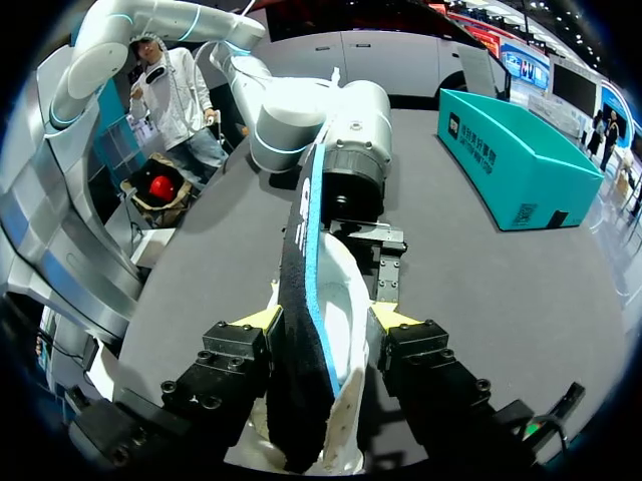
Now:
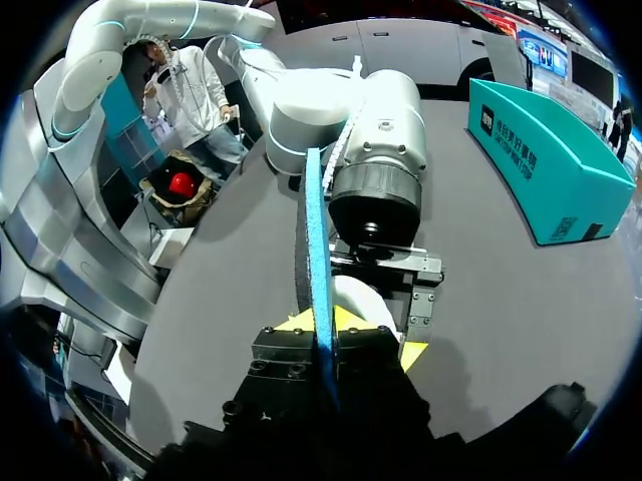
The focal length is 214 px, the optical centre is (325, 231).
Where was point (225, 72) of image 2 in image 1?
[211, 77]
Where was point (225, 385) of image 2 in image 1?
hidden
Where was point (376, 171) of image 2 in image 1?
[345, 156]
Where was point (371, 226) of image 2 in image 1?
[341, 199]
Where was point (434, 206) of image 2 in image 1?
[401, 198]
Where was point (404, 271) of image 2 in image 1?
[371, 241]
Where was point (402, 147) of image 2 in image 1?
[369, 144]
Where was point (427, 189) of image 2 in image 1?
[393, 183]
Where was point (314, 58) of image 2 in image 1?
[296, 67]
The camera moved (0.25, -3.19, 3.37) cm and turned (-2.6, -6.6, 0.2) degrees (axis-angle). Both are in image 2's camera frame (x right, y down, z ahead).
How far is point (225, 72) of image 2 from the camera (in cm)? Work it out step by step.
Match in image 1: (211, 77)
Lens distortion: too large to triangulate
Depth ≈ 196.0 cm
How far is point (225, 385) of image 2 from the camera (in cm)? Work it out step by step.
Match in image 1: hidden, so can't triangulate
Depth ≈ 18.2 cm
